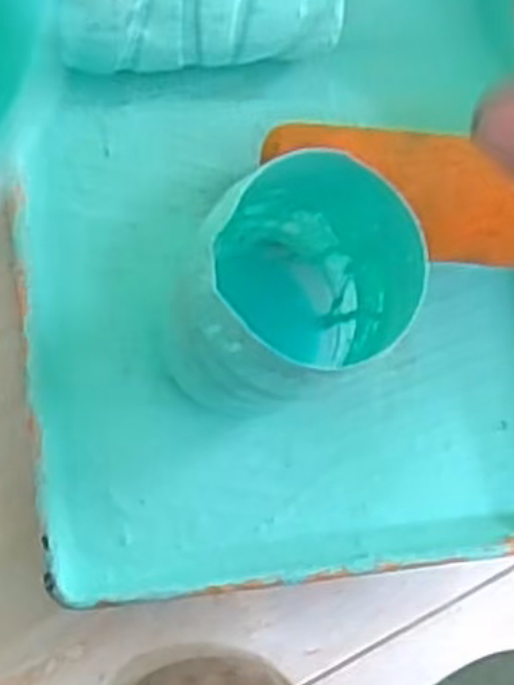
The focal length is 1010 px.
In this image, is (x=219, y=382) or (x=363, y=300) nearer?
(x=363, y=300)

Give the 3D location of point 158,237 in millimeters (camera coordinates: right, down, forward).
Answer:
(-50, -51, 516)

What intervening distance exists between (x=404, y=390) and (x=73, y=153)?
20.5cm

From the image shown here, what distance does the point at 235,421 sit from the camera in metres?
0.509

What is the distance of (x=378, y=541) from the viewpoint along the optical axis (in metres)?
0.515

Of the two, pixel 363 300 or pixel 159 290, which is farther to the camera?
pixel 159 290

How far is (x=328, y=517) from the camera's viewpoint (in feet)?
1.688

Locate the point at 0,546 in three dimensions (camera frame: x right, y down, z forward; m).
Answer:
(-0.130, 0.104, 0.501)

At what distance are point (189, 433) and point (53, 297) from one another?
94 millimetres

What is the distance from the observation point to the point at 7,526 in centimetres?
50.5

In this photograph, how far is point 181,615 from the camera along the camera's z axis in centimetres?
50.8

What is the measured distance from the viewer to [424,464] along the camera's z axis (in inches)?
20.90

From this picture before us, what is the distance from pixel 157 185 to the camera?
0.523 metres

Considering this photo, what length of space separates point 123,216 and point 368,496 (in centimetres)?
18.8

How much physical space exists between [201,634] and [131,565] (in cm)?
6.0

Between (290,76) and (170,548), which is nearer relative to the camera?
(170,548)

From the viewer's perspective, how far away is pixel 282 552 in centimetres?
50.4

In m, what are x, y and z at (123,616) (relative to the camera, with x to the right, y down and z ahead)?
(-0.068, 0.140, 0.501)

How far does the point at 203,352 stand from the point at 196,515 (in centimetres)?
8.2

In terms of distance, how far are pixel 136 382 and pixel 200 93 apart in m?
0.154

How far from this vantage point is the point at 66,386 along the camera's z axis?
0.491 metres
